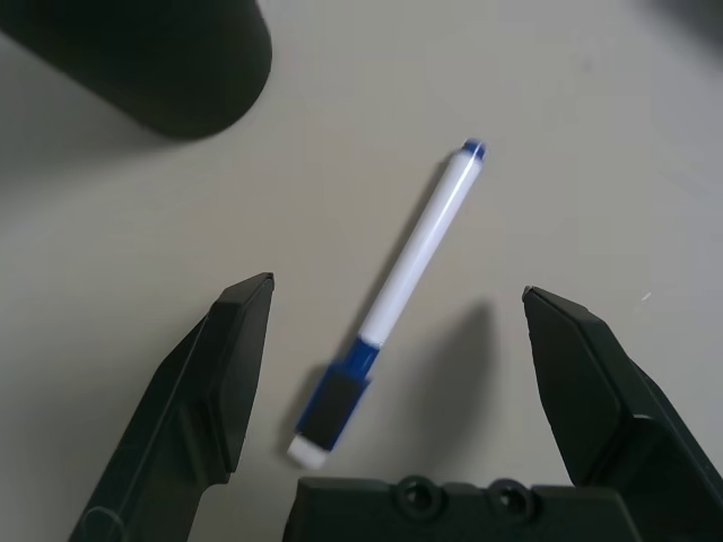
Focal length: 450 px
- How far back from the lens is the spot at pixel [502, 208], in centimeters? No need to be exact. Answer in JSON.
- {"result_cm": 16}
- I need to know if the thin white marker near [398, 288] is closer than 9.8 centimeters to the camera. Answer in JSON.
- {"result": false}
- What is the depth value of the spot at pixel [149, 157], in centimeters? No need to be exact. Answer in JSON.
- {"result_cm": 18}
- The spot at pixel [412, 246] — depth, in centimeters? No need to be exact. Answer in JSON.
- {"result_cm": 15}
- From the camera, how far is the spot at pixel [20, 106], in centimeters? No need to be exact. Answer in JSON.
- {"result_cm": 20}
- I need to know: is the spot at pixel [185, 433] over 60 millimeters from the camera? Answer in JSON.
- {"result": true}
